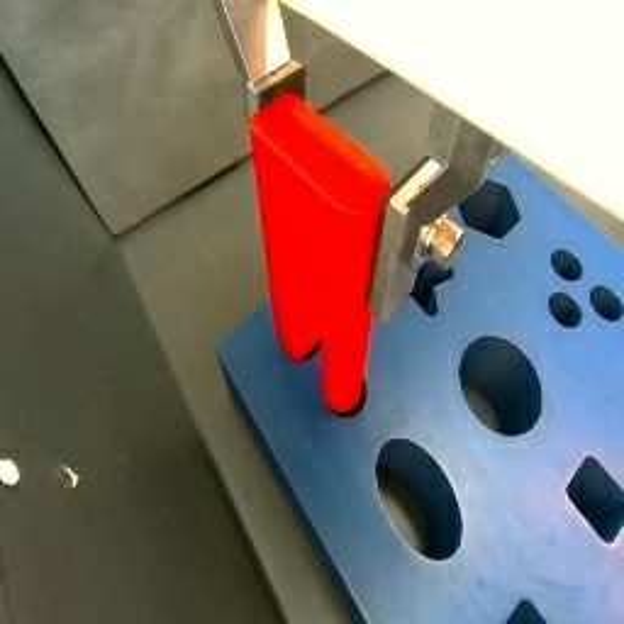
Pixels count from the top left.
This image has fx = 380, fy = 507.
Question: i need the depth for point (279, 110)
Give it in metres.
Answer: Somewhere near 0.13m.

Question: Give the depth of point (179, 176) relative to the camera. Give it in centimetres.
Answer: Estimated at 31cm.

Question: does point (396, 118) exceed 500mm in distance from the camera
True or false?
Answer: False

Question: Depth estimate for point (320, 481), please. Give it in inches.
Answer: Looks like 7in.

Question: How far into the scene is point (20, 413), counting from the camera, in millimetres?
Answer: It's 115mm away.

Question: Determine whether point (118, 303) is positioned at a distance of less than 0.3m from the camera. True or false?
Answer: True

